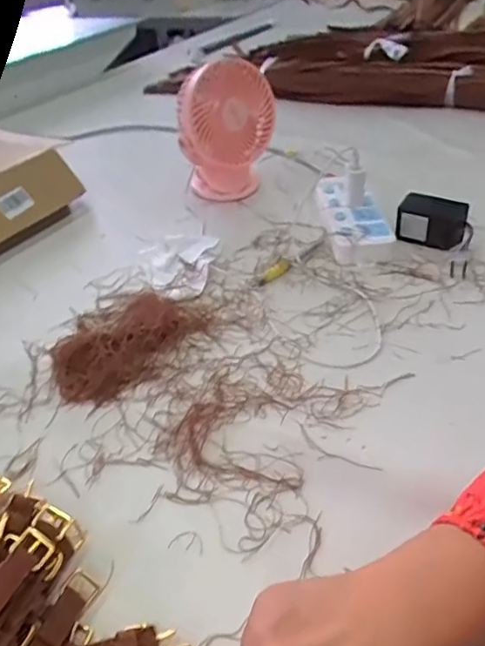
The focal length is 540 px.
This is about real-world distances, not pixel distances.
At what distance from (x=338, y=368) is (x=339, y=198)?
29.7cm

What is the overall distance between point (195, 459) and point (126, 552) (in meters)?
0.086

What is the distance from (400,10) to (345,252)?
97.4 cm

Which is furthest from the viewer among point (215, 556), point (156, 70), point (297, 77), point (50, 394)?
point (156, 70)

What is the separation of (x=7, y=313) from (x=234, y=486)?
331 mm

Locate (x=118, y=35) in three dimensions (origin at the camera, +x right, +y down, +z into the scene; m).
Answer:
(-0.305, -0.709, 1.333)

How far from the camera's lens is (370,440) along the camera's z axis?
42.6 cm

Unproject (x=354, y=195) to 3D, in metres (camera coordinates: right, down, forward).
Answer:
(0.140, -0.159, 0.678)

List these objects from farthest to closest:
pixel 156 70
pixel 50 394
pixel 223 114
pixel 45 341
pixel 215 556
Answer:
pixel 156 70 → pixel 223 114 → pixel 45 341 → pixel 50 394 → pixel 215 556

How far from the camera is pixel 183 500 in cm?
40.5

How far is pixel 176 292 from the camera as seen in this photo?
1.943 feet

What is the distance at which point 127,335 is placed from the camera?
1.673ft

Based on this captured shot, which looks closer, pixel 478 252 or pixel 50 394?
pixel 50 394

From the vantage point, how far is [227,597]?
35.0 centimetres

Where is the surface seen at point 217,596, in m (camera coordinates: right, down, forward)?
(-0.016, 0.178, 0.351)

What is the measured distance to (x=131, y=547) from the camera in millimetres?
379

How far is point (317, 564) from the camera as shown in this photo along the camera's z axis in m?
0.364

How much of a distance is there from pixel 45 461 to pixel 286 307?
11.10 inches

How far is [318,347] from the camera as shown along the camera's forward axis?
1.716ft

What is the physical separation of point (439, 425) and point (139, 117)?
129.9cm

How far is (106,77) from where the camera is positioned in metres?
1.428

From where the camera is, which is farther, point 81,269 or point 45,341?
point 81,269

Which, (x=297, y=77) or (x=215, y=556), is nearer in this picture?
(x=215, y=556)
